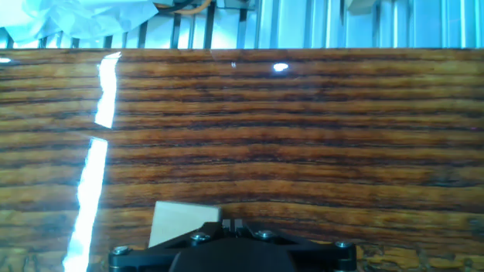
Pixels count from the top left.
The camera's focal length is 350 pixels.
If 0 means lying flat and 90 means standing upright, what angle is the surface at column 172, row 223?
6 deg
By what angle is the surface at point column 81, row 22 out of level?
57 deg
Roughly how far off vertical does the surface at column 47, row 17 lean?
2 deg
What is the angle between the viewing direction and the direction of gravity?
8 deg
